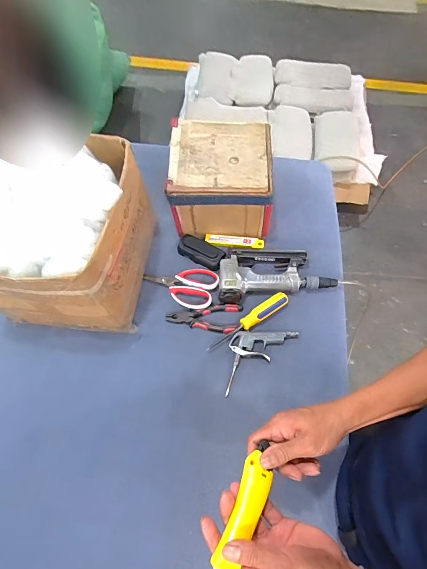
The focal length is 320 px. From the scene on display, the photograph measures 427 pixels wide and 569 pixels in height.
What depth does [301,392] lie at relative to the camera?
56.7 centimetres

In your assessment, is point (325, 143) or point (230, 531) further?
point (325, 143)

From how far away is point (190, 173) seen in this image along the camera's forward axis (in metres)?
0.713

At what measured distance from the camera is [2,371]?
633 millimetres

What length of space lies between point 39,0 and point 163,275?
1.469m

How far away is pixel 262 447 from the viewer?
35.1 cm

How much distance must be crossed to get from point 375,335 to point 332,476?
1.092 m

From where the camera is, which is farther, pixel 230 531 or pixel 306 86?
pixel 306 86

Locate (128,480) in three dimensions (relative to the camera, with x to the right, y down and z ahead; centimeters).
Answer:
(-14.6, 34.6, 52.1)

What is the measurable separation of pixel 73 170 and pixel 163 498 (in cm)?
55.9

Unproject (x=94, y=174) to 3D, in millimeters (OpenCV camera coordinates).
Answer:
(-181, -161, 583)

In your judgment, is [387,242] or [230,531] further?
[387,242]

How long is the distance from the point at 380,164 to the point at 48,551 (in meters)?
2.132

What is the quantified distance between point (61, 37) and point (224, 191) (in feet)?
4.886

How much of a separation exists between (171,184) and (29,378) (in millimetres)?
463

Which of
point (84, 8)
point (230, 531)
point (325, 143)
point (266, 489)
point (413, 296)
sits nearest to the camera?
point (230, 531)

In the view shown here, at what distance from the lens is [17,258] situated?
55.4cm

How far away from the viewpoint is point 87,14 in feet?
5.546

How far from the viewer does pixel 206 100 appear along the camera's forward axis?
2020mm

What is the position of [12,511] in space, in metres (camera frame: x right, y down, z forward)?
(-0.327, 0.377, 0.504)

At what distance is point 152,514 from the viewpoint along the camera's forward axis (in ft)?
1.583

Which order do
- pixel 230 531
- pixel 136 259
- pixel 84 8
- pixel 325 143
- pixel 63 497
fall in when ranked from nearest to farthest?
pixel 230 531, pixel 63 497, pixel 136 259, pixel 84 8, pixel 325 143

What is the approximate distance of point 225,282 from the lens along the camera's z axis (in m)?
0.668
